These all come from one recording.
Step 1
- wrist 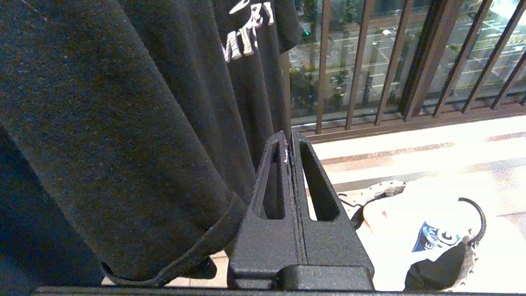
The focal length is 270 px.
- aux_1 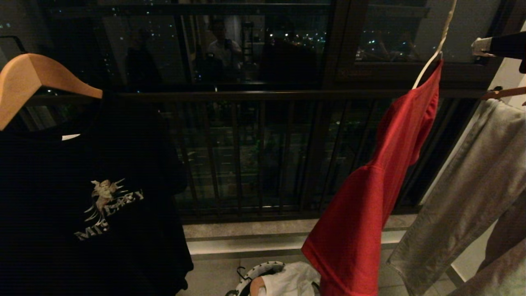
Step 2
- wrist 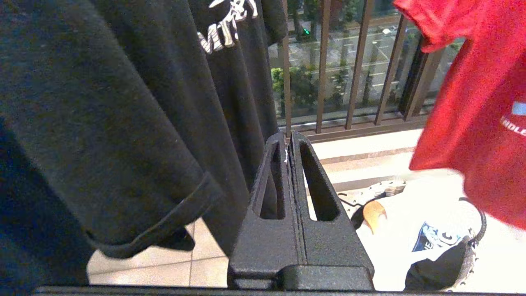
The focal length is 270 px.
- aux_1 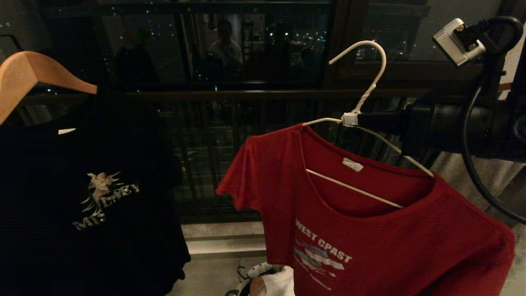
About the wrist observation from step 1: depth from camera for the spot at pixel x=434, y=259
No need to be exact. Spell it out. seventy-six centimetres
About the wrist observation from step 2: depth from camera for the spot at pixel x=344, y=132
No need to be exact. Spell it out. one hundred fourteen centimetres
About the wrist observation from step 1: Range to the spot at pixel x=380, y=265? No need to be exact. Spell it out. seventy-four centimetres
